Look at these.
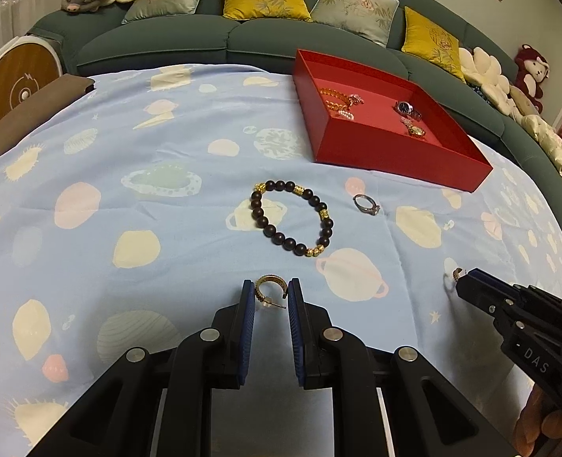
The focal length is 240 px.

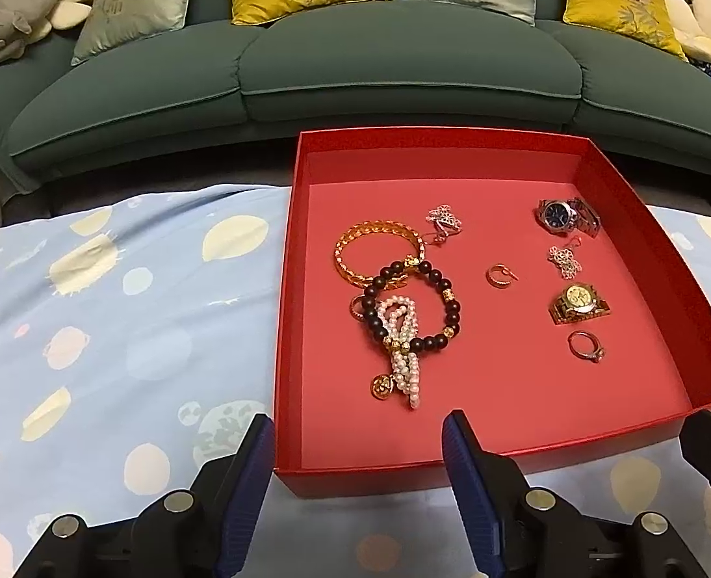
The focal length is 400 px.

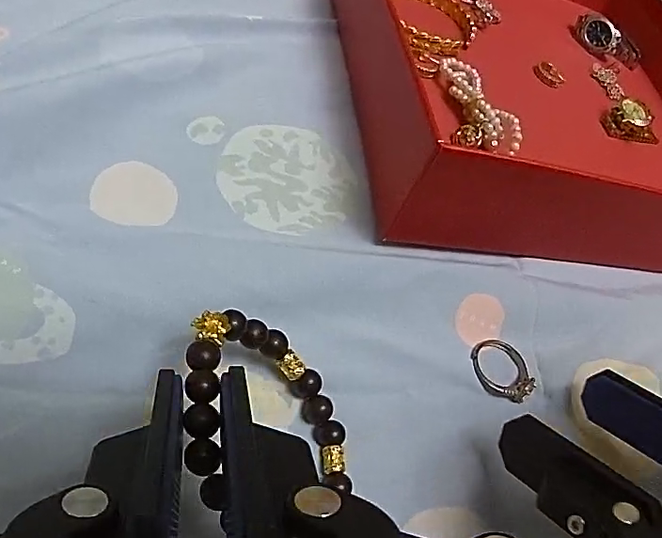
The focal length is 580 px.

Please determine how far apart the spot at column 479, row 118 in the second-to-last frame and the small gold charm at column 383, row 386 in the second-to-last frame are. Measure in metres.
About 0.730m

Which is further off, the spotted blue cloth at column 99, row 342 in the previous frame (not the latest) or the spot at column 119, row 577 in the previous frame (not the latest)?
The spotted blue cloth at column 99, row 342 in the previous frame (not the latest)

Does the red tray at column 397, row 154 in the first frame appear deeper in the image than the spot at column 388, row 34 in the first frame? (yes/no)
No

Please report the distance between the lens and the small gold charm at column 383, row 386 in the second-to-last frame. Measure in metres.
About 0.199m

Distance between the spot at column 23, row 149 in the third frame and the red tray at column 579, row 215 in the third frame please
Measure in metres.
About 0.197m

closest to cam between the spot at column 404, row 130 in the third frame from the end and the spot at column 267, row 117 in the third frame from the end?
The spot at column 267, row 117 in the third frame from the end

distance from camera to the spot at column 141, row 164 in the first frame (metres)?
About 0.184m

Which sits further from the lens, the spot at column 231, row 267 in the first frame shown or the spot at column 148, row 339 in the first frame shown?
The spot at column 231, row 267 in the first frame shown

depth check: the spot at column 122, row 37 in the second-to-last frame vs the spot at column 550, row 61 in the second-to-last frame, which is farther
The spot at column 122, row 37 in the second-to-last frame

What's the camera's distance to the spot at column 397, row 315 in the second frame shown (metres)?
About 0.222m

